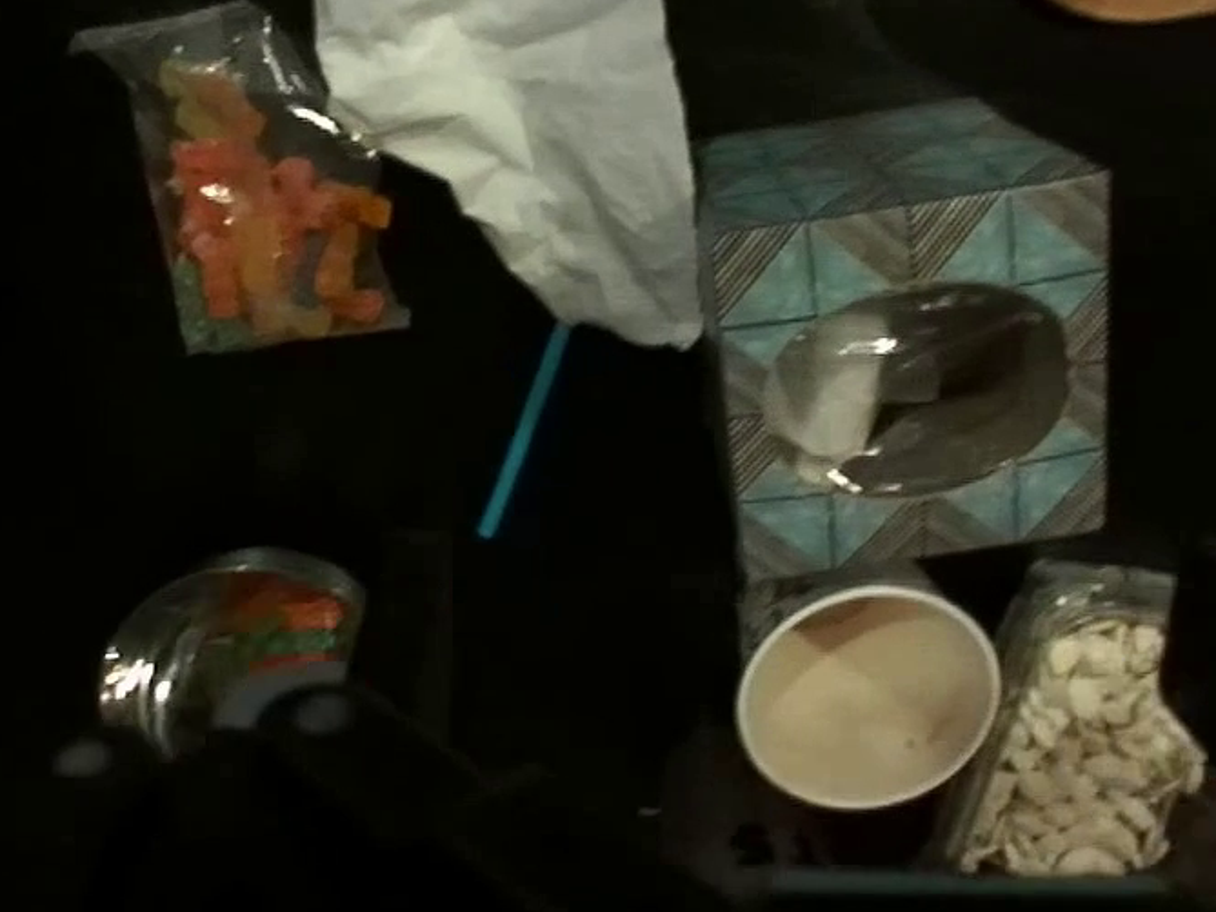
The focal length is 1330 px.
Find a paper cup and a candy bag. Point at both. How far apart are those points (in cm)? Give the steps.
Paper cup: pixel (867, 700), depth ≈ 48.9 cm
Candy bag: pixel (269, 209), depth ≈ 47.6 cm
Gap across the image ≈ 28.0 cm
Depth gap = 48.9 − 47.6 = 1.3 cm
Distance = √(gap across the image² + depth gap²) = √(28.0² + 1.3²) = 28.0 cm
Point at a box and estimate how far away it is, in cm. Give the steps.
Location: (915, 195)
Edges: (719, 359), (1108, 304)
Size in the image = √((1108 − 719)² + (359 − 304)²) = 393 px
Actual size ≈ 11.0 cm
Depth = focal length × actual size ÷ size in the image = 1330 × 11.0 ÷ 393 = 37.2 cm
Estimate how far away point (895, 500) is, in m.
0.398
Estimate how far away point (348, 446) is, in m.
0.531
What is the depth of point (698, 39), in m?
0.472
